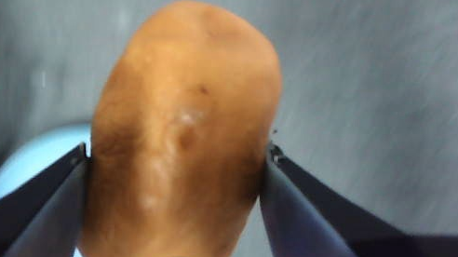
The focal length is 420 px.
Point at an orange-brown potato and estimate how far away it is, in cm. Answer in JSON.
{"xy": [183, 115], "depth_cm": 10.4}
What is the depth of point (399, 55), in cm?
47.7
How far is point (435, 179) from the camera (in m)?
0.443
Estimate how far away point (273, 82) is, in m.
0.120
